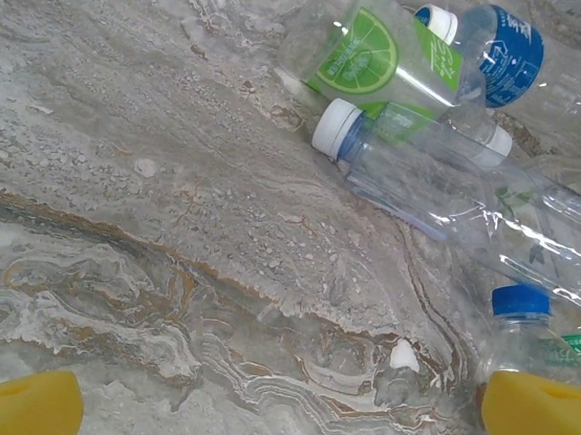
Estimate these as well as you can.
If the hand sits mid-frame, which side of it, right or left, has less room to spare because of the blue label @ x=512, y=64?
1) left
2) right
Answer: 2
Swiping the blue label @ x=512, y=64 toward the gripper: right or left, from the camera's view?
1) right
2) left
Answer: 2
